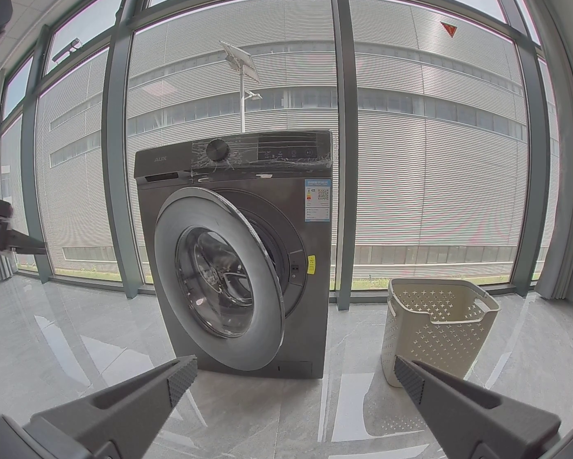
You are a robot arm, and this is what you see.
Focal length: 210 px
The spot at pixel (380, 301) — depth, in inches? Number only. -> 47.8
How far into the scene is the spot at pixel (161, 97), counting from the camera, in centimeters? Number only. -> 116.1
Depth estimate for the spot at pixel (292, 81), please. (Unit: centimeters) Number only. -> 109.4
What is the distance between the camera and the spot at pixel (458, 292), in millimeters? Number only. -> 698
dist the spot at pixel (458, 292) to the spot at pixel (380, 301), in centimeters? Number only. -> 56.5
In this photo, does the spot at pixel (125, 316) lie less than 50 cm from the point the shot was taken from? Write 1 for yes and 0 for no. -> 0
